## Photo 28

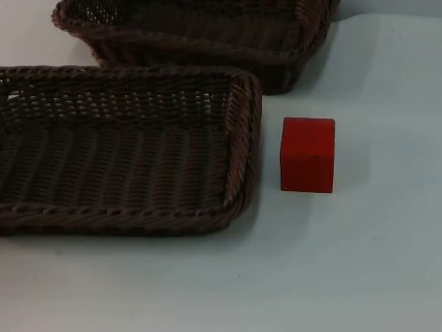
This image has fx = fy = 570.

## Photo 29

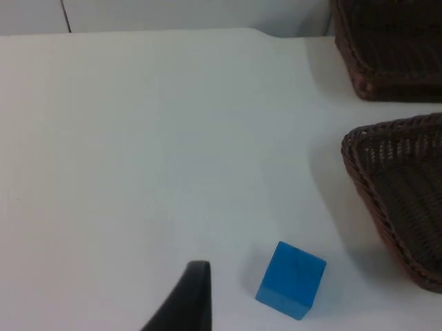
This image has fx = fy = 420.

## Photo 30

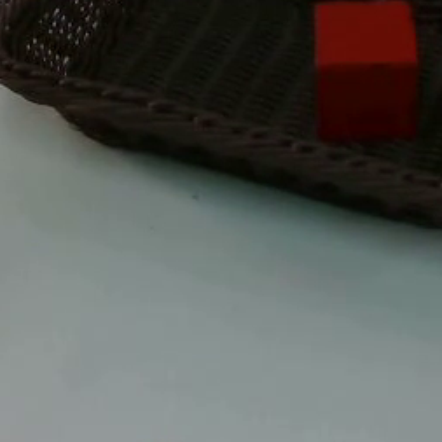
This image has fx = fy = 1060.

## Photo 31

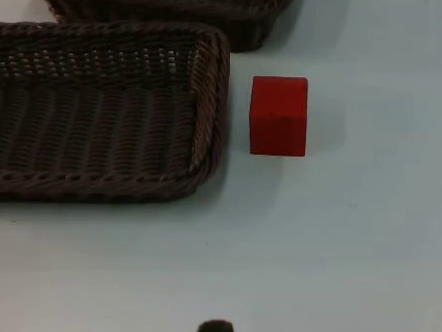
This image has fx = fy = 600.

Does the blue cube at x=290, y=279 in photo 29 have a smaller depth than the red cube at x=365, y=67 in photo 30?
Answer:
yes
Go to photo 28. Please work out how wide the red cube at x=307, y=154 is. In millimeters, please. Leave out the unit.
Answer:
47
